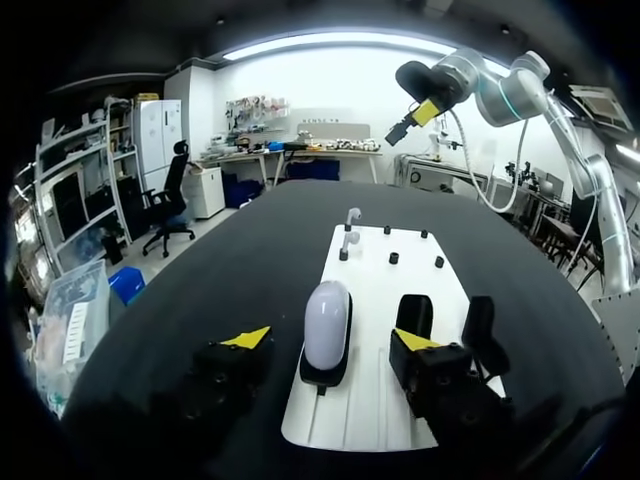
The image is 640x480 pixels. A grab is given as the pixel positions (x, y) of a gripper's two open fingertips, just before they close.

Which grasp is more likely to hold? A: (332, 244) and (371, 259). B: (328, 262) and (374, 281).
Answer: A

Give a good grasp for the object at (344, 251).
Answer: [[327, 261], [369, 245]]

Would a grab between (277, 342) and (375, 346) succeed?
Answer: Yes

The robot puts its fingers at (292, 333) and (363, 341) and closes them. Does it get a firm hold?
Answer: Yes

